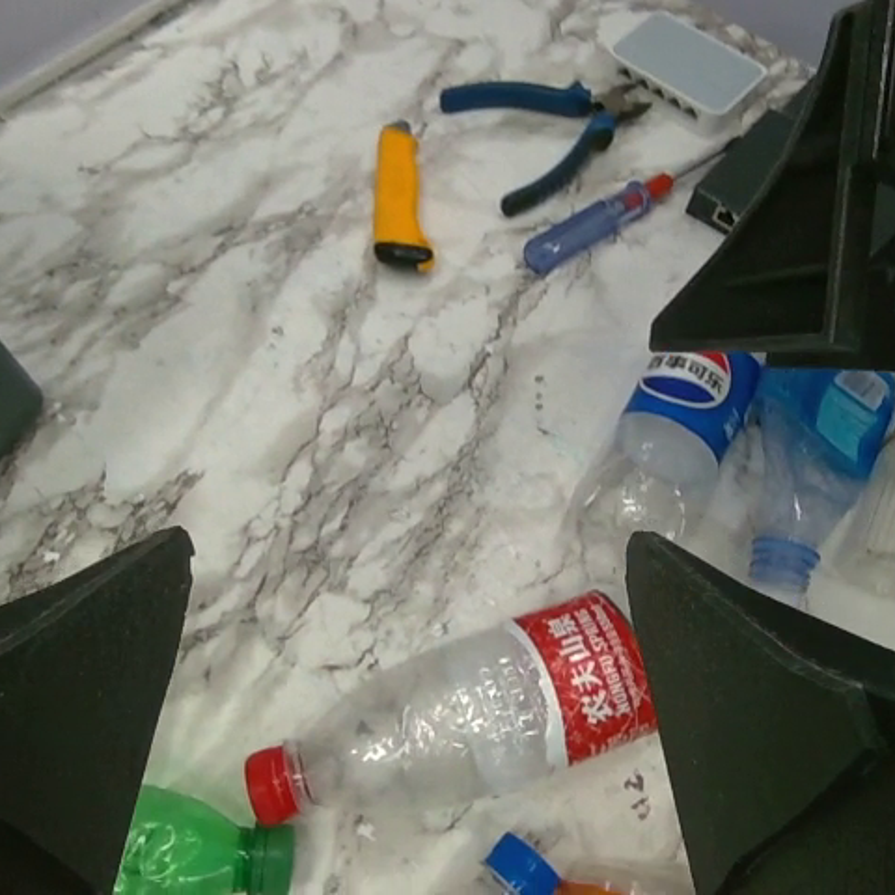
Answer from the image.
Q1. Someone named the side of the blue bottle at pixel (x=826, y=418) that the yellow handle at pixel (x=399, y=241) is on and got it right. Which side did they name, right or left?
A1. left

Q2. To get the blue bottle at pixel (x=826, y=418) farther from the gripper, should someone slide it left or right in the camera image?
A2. right

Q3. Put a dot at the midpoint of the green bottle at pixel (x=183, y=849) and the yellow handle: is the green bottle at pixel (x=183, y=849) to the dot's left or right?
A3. left

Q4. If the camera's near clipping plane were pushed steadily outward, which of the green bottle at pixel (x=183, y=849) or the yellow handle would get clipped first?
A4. the green bottle

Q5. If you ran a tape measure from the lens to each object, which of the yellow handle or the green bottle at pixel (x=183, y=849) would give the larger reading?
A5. the yellow handle

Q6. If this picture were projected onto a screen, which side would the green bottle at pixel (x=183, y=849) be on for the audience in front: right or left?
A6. left

